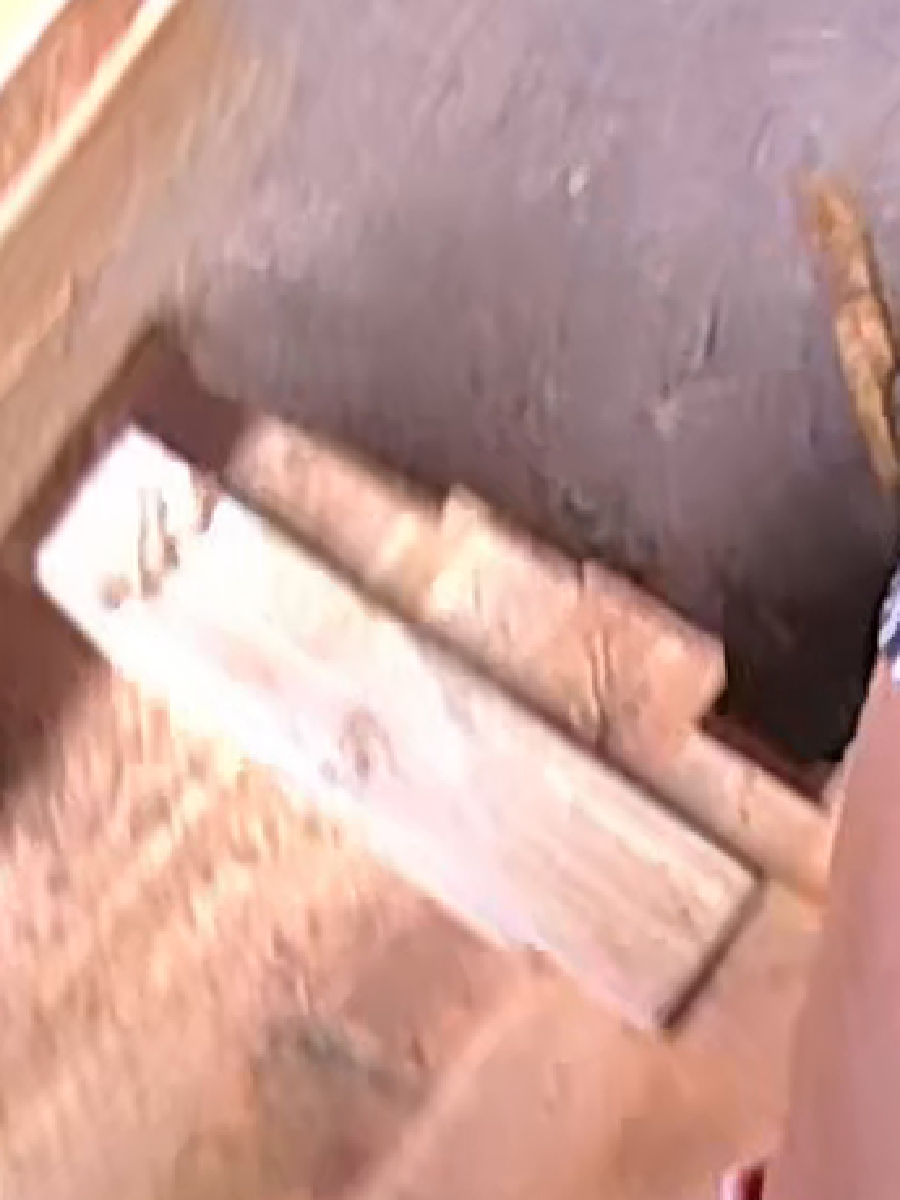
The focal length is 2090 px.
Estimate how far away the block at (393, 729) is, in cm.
60.8
